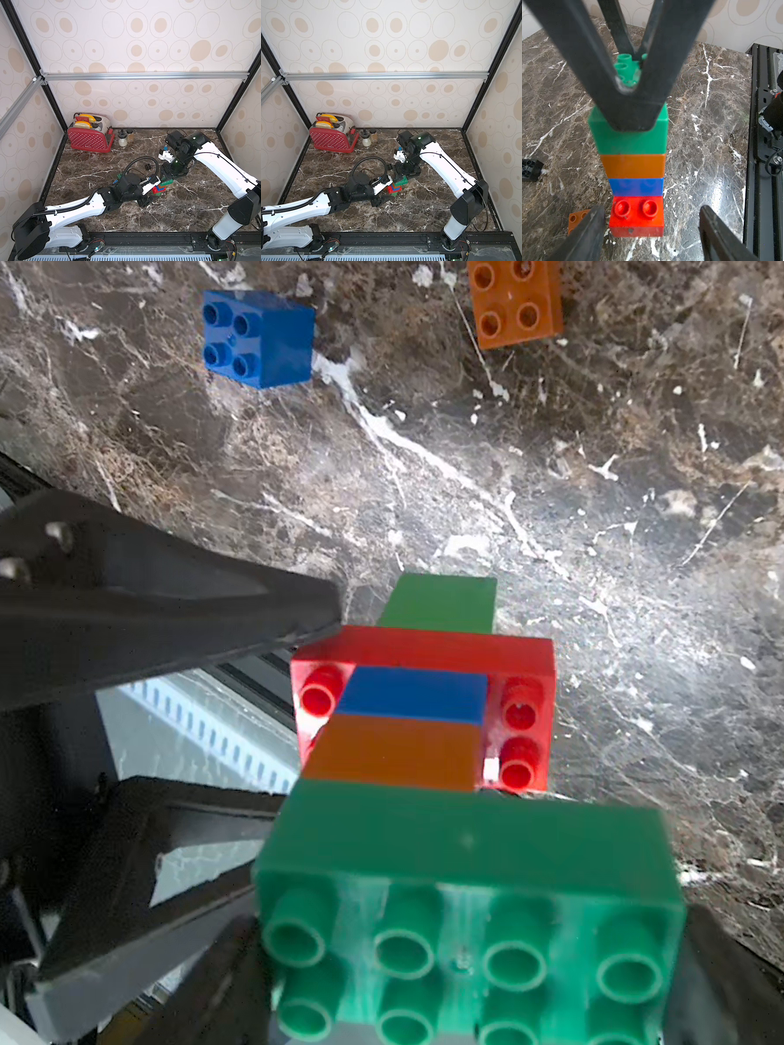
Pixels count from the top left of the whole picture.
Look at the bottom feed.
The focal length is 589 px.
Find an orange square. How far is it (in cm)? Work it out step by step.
Position in the image: (516, 293)
Edge pixels: (471, 303), (561, 285)
Apparent size = √((561 − 471)² + (303 − 285)²) = 92 px
Actual size ≈ 3.6 cm
Distance = focal length × actual size ÷ apparent size = 589 × 3.6 ÷ 92 = 23.0 cm
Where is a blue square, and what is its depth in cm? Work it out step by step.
Position in the image: (258, 340)
Edge pixels: (204, 340), (312, 340)
Apparent size = 312 − 204 = 108 px
Actual size ≈ 4.8 cm
Distance = focal length × actual size ÷ apparent size = 589 × 4.8 ÷ 108 = 26.2 cm
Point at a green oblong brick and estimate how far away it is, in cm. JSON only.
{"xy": [468, 905], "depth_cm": 8.5}
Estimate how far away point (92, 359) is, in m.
0.347
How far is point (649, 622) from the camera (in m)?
0.284
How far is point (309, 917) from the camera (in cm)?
8.4
